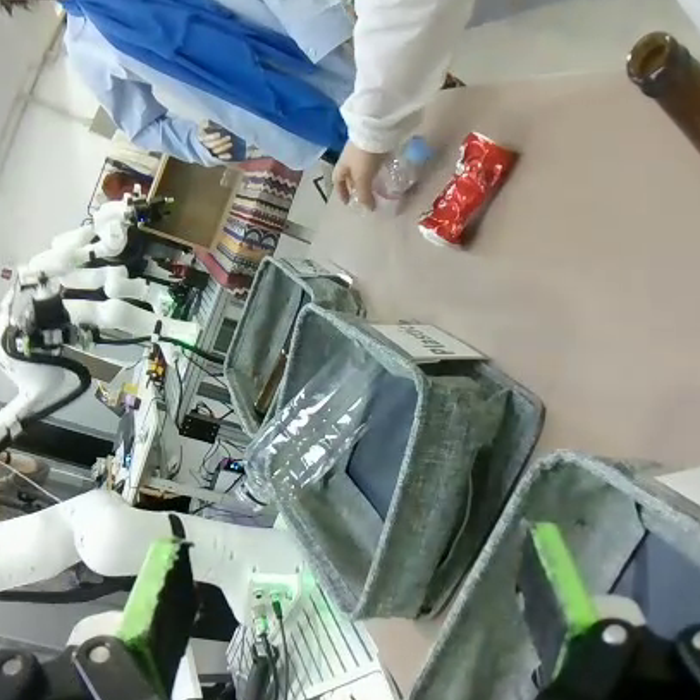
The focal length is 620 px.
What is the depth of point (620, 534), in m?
0.35
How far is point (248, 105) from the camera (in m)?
1.07
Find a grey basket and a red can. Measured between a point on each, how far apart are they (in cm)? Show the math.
Grey basket: pixel (449, 463), depth ≈ 44.5 cm
Red can: pixel (484, 167), depth ≈ 59.5 cm
Gap across the image ≈ 27.8 cm
Depth gap = 59.5 − 44.5 = 15.0 cm
Straight-line distance = √(gap across the image² + depth gap²) = √(27.8² + 15.0²) = 31.6 cm
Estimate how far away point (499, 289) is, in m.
0.56
